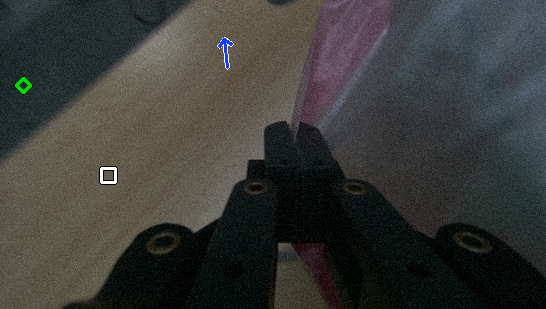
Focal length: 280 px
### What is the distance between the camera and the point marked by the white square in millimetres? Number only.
310

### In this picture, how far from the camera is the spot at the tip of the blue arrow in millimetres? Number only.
362

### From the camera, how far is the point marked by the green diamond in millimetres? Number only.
1103

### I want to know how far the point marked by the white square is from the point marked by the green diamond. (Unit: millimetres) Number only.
1171

